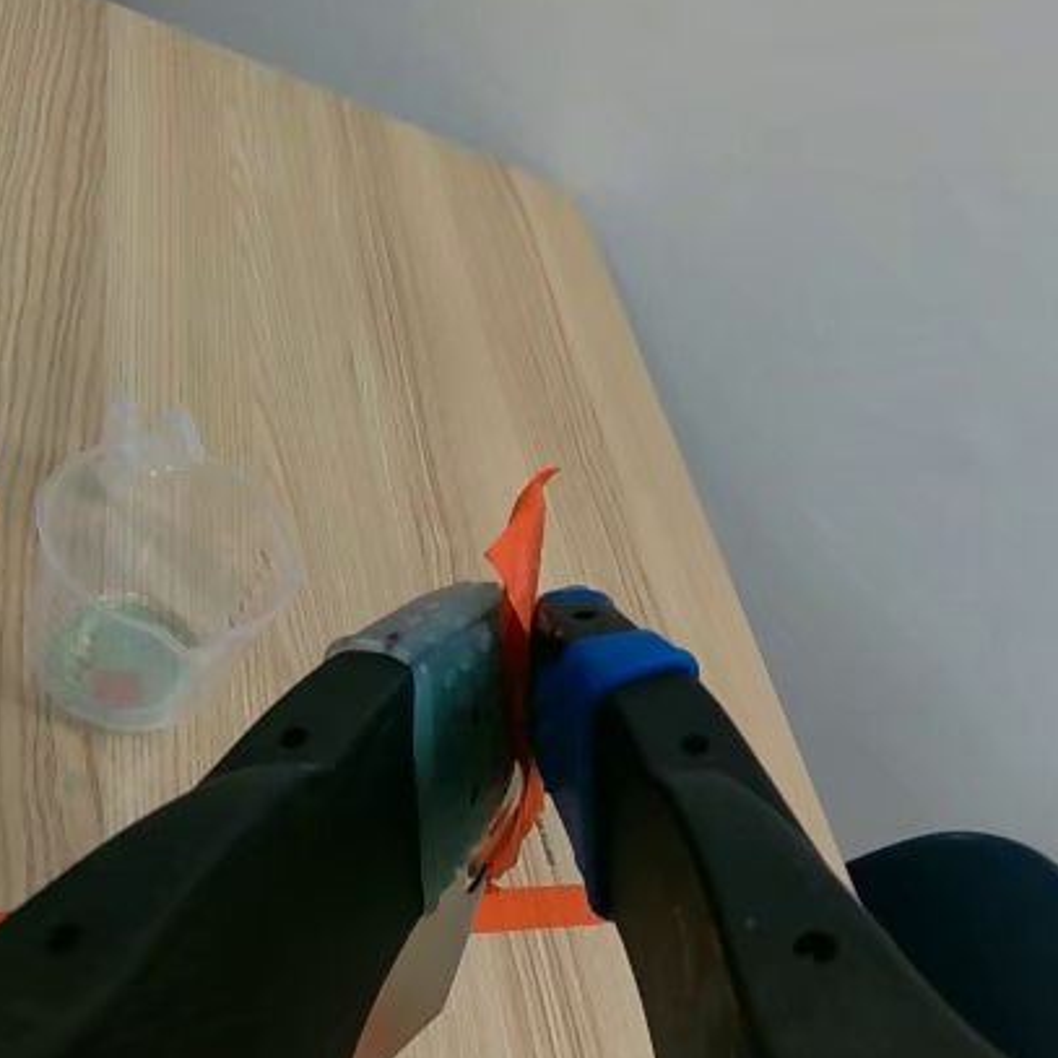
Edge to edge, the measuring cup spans 10.8 centimeters.
